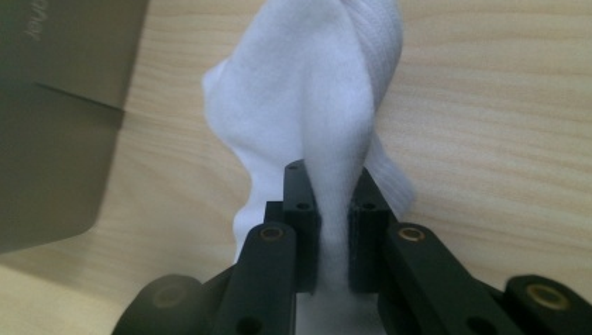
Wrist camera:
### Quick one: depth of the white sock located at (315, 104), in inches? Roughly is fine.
It's about 3 in away.

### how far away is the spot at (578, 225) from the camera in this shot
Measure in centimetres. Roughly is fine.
It's 12 cm away.

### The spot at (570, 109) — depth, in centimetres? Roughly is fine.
Approximately 12 cm.

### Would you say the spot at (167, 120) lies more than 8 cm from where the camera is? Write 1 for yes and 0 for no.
1

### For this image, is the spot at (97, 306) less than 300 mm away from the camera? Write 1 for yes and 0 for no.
1

